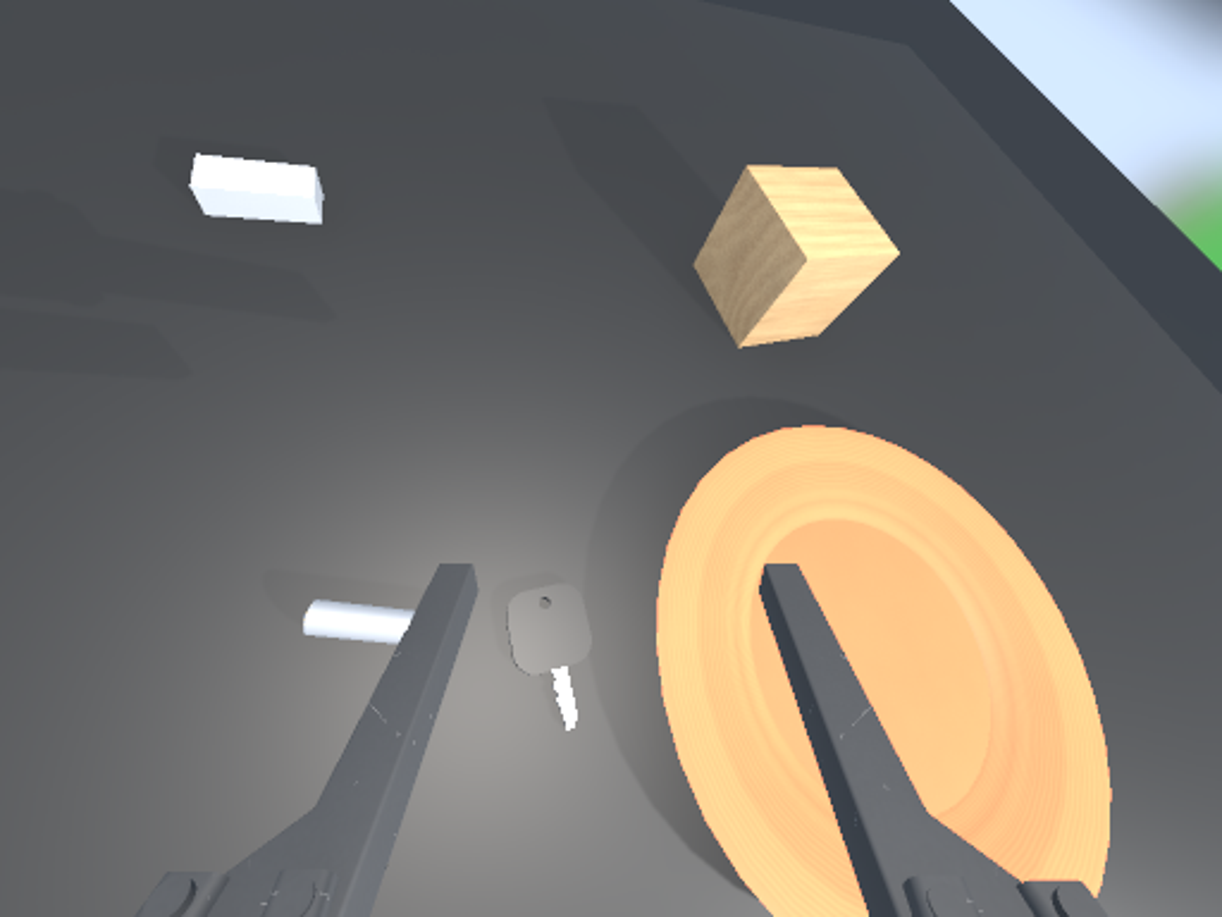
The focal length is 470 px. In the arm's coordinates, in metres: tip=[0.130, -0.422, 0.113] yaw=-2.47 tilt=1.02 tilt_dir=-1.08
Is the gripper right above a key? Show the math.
Key: at (550, 638)
Where the gripper would land if lowered straight down: (564, 618)
Gap right in the picture ≈ -0.004 m
Gap up in the picture ≈ -0.007 m
Picture right, in the arm's axes = (cos(yaw), sin(yaw)) = (cos(-2.47), sin(-2.47)) = (-0.783, -0.622)
Picture up, in the arm's axes = (-sin(yaw), cos(yaw)) = (0.622, -0.783)
Move = gap right × picture right + gap up × picture up = -0.004 × (-0.783, -0.622) + (-0.007) × (0.622, -0.783) = (-0.001, 0.008) m
Target = tip + move = (0.130, -0.422) + (-0.001, 0.008) = (0.129, -0.414) m
Length of the move = √((-0.001)² + 0.008²) = 0.008 m
Lined up (within 0.02 m)? 0.008 < 0.02, so yes
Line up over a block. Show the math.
Block: at (791, 254)
Where the gripper would land if lowered straight down: (564, 618)
Gap right in the picture ≈ 0.088 m
Gap up in the picture ≈ 0.154 m
Picture right, in the arm's axes = (cos(yaw), sin(yaw)) = (cos(-2.47), sin(-2.47)) = (-0.783, -0.622)
Picture up, in the arm's axes = (-sin(yaw), cos(yaw)) = (0.622, -0.783)
Move = gap right × picture right + gap up × picture up = 0.088 × (-0.783, -0.622) + 0.154 × (0.622, -0.783) = (0.027, -0.175) m
Target = tip + move = (0.130, -0.422) + (0.027, -0.175) = (0.157, -0.597) m
Length of the move = √(0.027² + (-0.175)²) = 0.177 m
Already lined up (within 0.02 m)? 0.177 ≥ 0.02, so no
